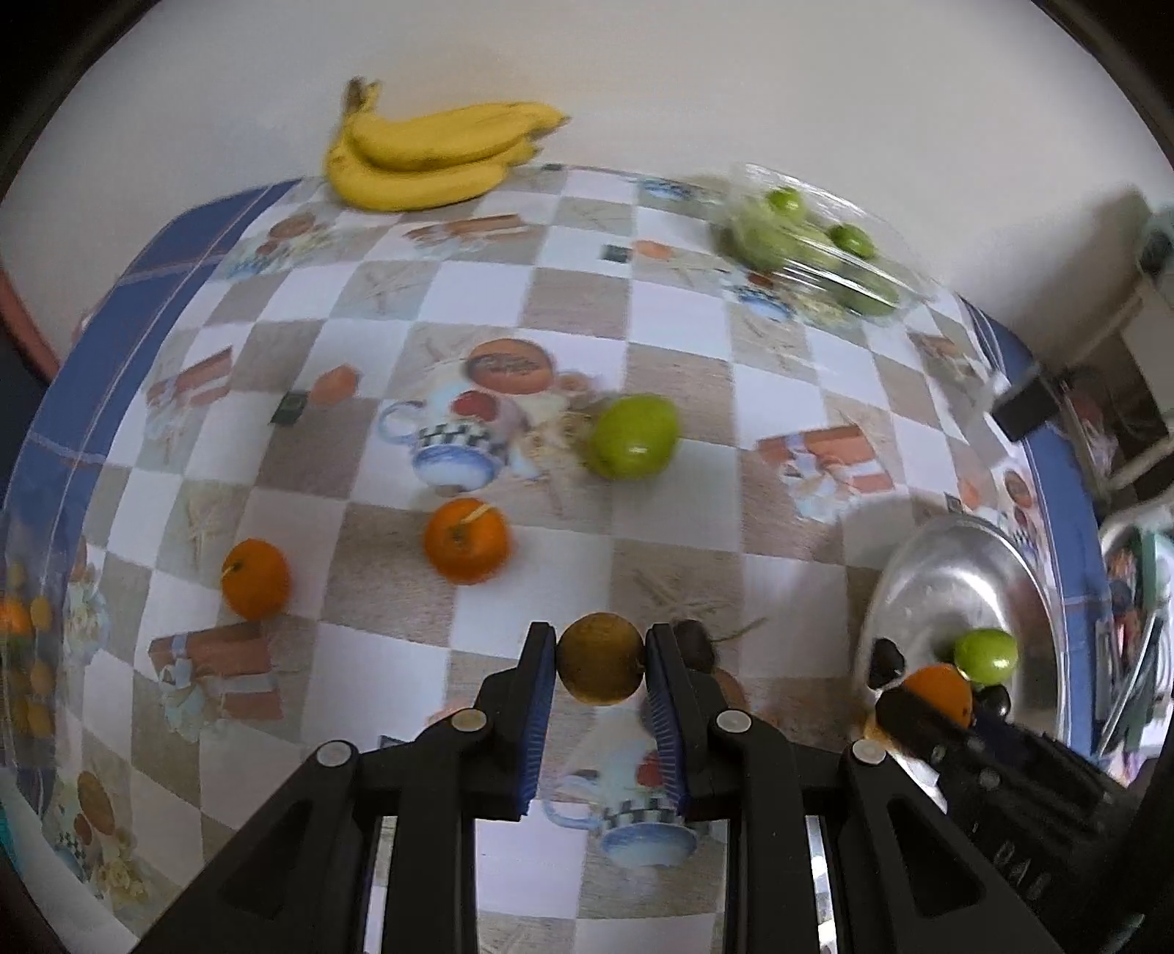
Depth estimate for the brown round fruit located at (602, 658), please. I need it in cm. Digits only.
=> 11.3
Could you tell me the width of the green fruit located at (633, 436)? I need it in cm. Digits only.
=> 4.4
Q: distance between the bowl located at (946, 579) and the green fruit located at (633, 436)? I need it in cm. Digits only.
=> 22.7
